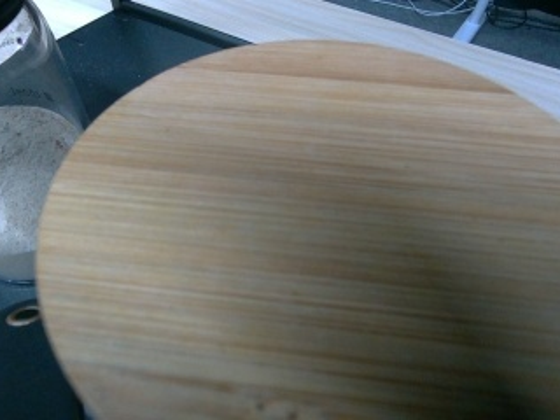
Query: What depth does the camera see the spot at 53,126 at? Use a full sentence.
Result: In camera coordinates, the spot at 53,126 has a depth of 103 mm.
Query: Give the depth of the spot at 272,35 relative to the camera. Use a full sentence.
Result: The photo places the spot at 272,35 at a depth of 271 mm.
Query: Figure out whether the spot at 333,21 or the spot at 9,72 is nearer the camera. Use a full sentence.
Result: When the spot at 9,72 and the spot at 333,21 are compared by distance to the camera, the closer is the spot at 9,72.
